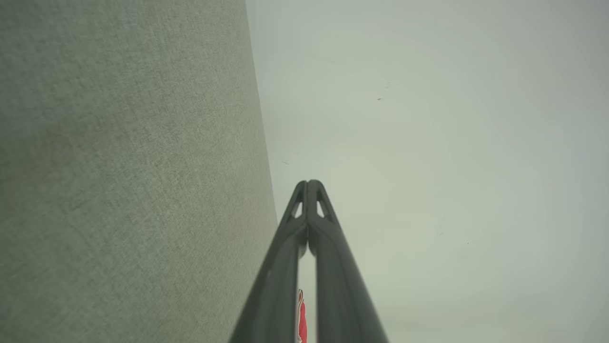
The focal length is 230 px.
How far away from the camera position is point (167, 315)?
0.583 ft

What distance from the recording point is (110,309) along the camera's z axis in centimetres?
13.2

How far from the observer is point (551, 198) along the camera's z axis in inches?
21.10

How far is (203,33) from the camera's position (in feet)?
0.734

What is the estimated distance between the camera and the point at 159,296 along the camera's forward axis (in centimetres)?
16.9

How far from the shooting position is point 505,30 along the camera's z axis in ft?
1.371

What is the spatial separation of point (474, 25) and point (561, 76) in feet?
0.693

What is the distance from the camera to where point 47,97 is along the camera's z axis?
0.323 ft

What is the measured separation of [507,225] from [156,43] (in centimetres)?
78.3

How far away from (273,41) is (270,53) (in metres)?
0.023

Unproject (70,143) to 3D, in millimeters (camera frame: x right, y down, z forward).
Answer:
(-114, -11, 109)

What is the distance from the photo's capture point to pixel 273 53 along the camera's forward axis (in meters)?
0.484

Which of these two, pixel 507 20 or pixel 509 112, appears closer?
pixel 507 20

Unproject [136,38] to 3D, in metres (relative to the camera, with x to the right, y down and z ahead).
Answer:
(-0.107, -0.082, 0.144)

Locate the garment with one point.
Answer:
[302, 316]

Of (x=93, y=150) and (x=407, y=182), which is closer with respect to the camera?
(x=93, y=150)

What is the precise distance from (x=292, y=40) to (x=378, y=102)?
0.219 m
